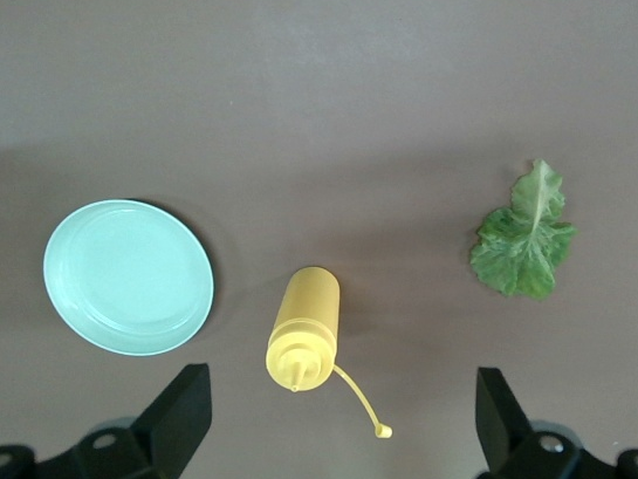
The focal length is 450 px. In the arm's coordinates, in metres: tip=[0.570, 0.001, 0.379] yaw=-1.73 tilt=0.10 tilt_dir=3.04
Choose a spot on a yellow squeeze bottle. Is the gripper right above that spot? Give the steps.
Yellow squeeze bottle: at (302, 346)
Going straight down, the gripper lands at: (362, 193)
Gap right in the image ~ -0.053 m
Gap up in the image ~ -0.106 m
Image right, in the arm's axes = (cos(yaw), sin(yaw)) = (cos(-1.73), sin(-1.73)) = (-0.159, -0.987)
Image up, in the arm's axes = (-sin(yaw), cos(yaw)) = (0.987, -0.159)
Move = gap right * image right + gap up * image up = -0.053 * (-0.159, -0.987) + (-0.106) * (0.987, -0.159) = (-0.096, 0.069) m
Goal = tip + move = (0.570, 0.001) + (-0.096, 0.069) = (0.474, 0.070) m
Distance to move = sqrt((-0.096)**2 + 0.069**2) = 0.118 m
Lined up (within 0.02 m)? 0.118 >= 0.02, so no
